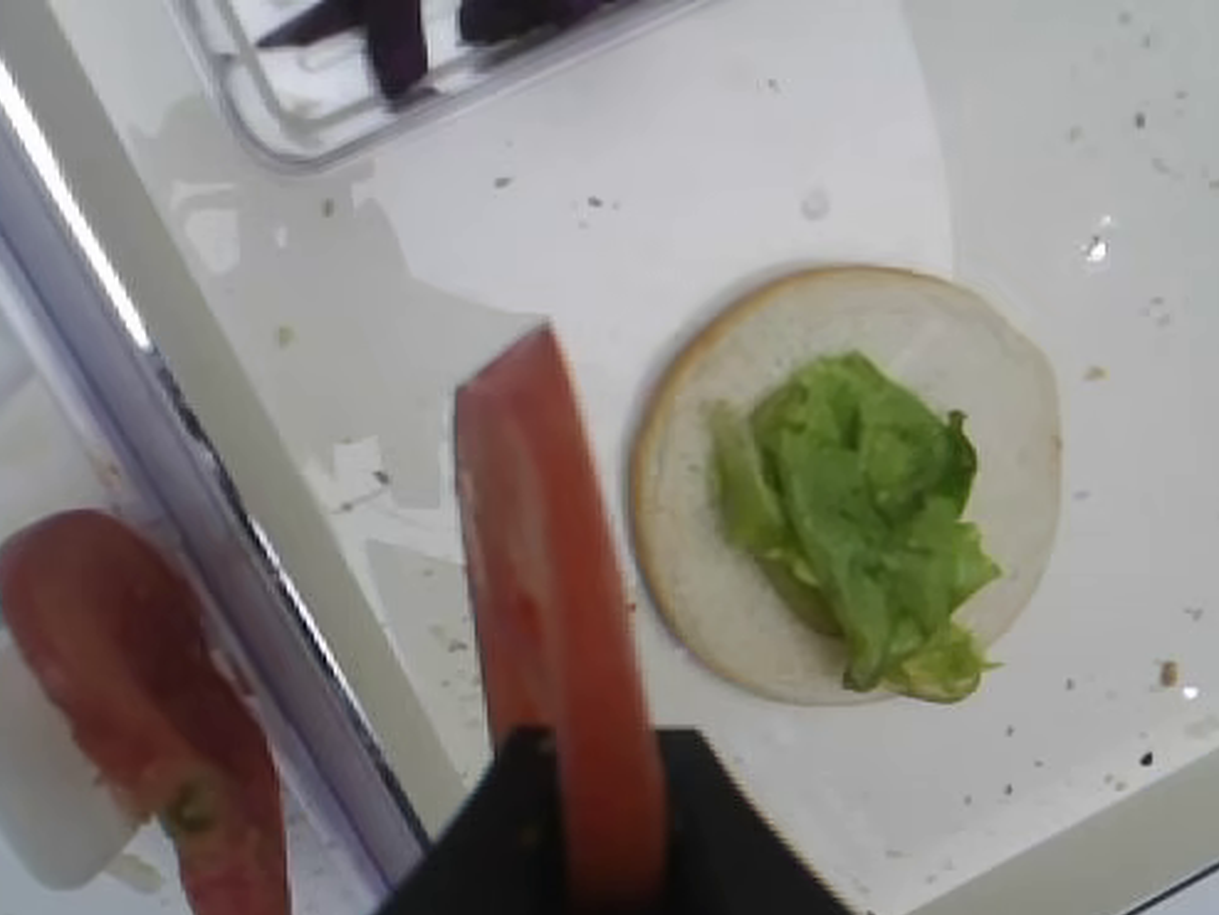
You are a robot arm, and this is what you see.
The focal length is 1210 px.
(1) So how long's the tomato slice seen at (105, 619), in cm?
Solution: 8 cm
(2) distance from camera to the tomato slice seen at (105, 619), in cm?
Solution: 19 cm
